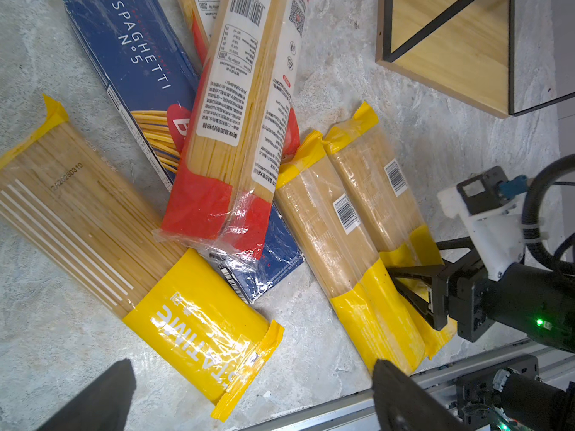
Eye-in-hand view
The distance from the camera to the spot at [392, 173] is 34.7 centimetres.
Looking through the camera, the spot at [418, 350] is about 34.5 centimetres away.
Between the spot at [402, 358] and the spot at [131, 407], the one that comes first in depth is the spot at [131, 407].
The estimated depth of the spot at [430, 85] from the camera is 42.0 centimetres.
In camera coordinates, the spot at [56, 251] has a depth of 16.9 centimetres.
From the spot at [56, 251] to the spot at [79, 261] it is 1.6 centimetres.
The spot at [402, 358] and the spot at [430, 85] sit about 36.4 centimetres from each other.
Measured from the camera, the spot at [79, 261] is 17.4 centimetres away.
